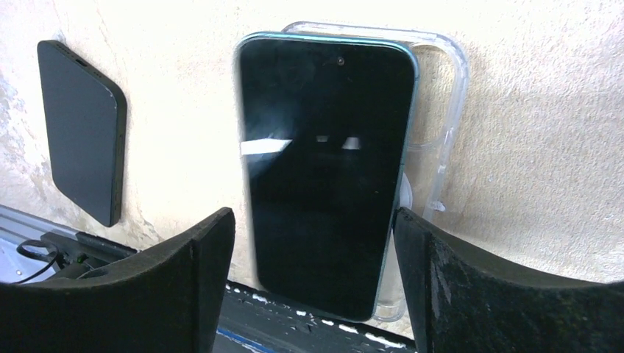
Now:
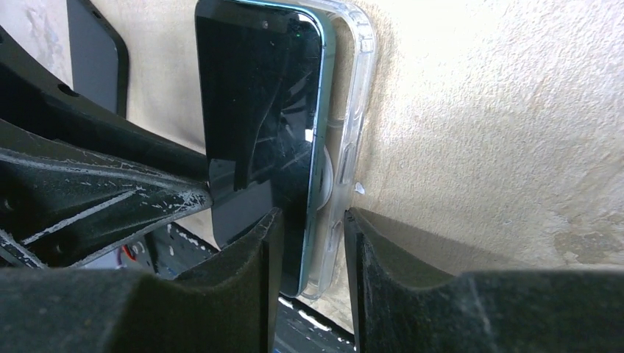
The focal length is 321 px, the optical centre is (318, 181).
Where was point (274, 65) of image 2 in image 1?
[354, 100]
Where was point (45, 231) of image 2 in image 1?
hidden
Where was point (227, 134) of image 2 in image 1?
[288, 174]
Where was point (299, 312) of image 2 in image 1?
[366, 335]
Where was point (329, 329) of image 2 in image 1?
[403, 346]
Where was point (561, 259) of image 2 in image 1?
out of view
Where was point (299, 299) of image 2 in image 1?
[365, 323]
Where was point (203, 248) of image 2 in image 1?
[237, 290]
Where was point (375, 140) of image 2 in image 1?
[459, 158]
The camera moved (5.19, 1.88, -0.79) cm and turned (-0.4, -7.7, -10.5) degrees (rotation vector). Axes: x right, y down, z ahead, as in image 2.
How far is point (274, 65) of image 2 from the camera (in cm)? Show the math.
In image 1: (354, 100)
Lens distortion: small
Corrected for the turn = (354, 100) rotated by (0.4, 7.7, 10.5) degrees = (413, 108)
Disparity in x = 413 - 274 = 139 px
Pixels from centre = 413 - 318 = 95 px
Depth = (focal length × move right - pixels from centre × move ahead) / disparity = (321 × 5.19 - 95 × (-0.79)) / 139 = (1665.99 - (-75.05)) / 139 = 1741.04 / 139 = 12.5 cm
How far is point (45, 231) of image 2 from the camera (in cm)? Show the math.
In image 1: hidden, so can't triangulate
Depth by eye ≈ 14.2 cm
